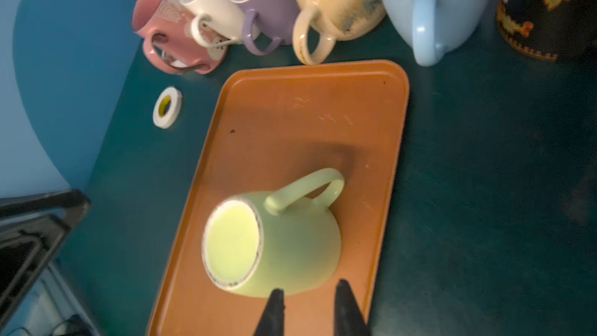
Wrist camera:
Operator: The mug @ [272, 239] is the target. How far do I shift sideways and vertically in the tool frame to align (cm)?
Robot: 1.7 to the left, 3.7 down
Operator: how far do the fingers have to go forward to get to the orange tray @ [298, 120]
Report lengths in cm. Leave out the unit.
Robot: 23.4
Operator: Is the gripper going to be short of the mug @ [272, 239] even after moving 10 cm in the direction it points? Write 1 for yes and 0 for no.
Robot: 0
